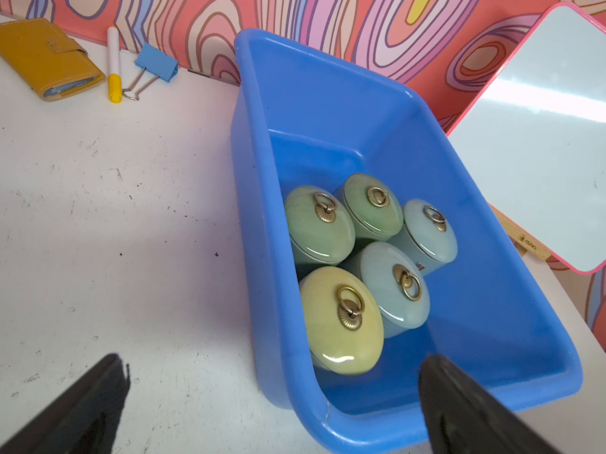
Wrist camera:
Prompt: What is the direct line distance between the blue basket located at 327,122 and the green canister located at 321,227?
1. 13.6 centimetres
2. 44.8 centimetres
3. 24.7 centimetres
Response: 3. 24.7 centimetres

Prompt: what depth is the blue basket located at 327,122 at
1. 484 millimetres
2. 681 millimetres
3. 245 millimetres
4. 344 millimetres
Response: 1. 484 millimetres

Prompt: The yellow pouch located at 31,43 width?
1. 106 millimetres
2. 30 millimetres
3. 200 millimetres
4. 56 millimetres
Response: 1. 106 millimetres

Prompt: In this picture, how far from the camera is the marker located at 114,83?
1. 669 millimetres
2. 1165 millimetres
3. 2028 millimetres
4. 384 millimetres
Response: 4. 384 millimetres

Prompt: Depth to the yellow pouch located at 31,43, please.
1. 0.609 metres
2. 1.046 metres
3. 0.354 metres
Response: 3. 0.354 metres

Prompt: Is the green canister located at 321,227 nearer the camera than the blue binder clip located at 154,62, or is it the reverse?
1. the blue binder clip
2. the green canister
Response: 2. the green canister

